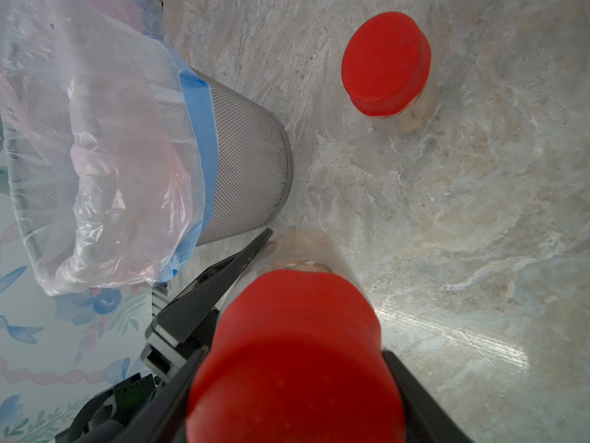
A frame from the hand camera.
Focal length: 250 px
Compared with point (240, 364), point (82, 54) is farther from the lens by 10 cm.
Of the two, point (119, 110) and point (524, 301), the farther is point (524, 301).
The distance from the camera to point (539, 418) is 26 cm.
